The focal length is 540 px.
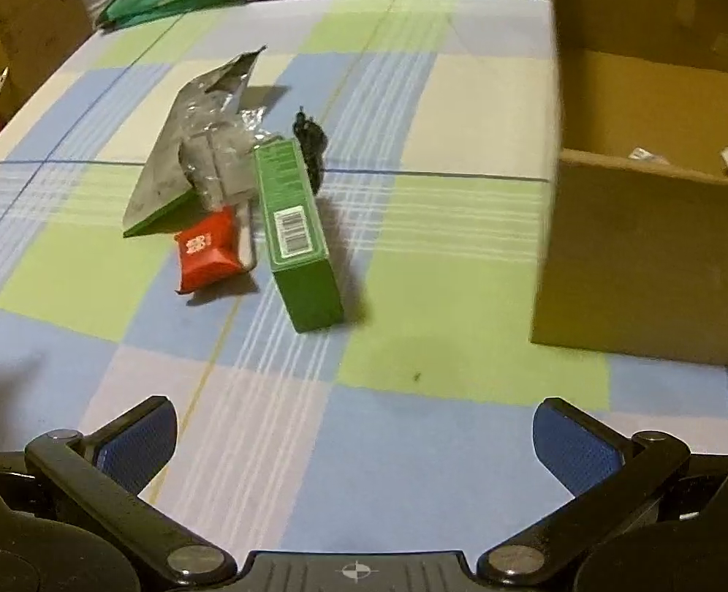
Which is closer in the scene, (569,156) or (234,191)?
(569,156)

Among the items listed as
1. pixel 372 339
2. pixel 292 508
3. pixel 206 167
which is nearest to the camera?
pixel 292 508

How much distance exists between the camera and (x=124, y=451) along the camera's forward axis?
0.094 m

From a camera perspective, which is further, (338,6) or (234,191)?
(338,6)

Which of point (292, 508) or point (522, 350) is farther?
point (522, 350)

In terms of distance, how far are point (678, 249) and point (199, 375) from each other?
0.260 meters

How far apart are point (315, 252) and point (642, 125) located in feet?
0.971

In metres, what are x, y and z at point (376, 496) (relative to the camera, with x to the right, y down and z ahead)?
(0.006, 0.097, 0.253)

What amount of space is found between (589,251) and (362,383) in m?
0.137

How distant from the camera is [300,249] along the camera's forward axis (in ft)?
0.925

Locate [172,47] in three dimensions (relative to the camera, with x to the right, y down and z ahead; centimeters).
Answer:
(-23.0, -29.6, 58.2)

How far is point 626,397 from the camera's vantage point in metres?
0.263

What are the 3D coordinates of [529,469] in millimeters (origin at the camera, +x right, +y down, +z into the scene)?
(80, 85, 249)

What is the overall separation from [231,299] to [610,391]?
0.231 meters

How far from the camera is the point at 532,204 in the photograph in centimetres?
35.6

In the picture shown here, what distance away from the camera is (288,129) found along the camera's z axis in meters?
0.441

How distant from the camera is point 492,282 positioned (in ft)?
1.058

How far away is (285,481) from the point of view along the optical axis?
0.861 feet

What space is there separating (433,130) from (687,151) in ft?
0.674

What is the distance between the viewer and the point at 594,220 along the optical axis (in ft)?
0.687

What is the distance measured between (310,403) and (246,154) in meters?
0.176

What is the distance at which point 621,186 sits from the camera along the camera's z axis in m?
0.192

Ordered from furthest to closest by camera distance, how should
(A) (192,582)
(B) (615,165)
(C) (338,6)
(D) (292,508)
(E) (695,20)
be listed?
(C) (338,6)
(E) (695,20)
(D) (292,508)
(B) (615,165)
(A) (192,582)
